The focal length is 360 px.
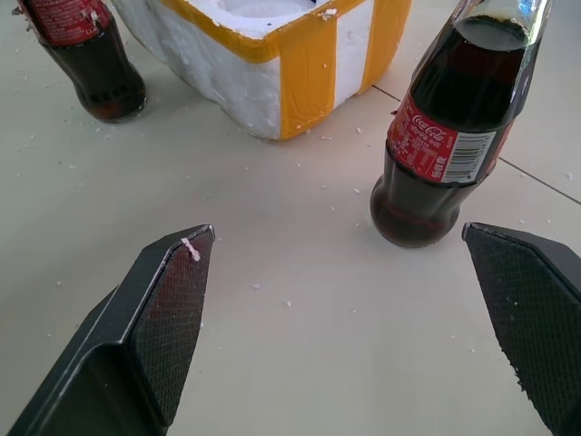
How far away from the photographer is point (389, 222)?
237 millimetres

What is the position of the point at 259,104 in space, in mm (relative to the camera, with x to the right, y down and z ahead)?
(-19, -79, 250)

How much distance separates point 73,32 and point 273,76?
0.144 meters

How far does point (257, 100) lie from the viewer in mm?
247

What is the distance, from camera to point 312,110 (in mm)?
278

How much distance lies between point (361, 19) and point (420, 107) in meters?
0.120

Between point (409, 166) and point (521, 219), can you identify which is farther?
point (521, 219)

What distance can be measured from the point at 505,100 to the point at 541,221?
156 mm

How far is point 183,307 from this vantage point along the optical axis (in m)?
0.079

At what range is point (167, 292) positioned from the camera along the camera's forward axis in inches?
2.78

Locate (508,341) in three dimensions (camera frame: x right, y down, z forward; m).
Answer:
(0.050, 0.028, 0.080)

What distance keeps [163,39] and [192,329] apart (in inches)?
11.00

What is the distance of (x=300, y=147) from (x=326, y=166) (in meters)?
0.029

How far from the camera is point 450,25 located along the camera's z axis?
0.141m

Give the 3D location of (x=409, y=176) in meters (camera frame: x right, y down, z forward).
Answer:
(0.066, -0.022, 0.190)

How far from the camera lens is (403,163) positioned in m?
0.187

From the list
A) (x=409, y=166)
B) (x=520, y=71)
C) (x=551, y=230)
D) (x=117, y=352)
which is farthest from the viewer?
(x=551, y=230)

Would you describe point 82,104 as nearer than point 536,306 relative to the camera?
No

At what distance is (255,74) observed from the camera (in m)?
0.224

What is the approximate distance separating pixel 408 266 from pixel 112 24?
0.277m

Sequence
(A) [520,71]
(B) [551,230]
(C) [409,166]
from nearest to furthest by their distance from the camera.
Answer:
(A) [520,71], (C) [409,166], (B) [551,230]

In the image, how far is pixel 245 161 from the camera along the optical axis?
11.41 inches

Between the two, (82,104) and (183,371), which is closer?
(183,371)
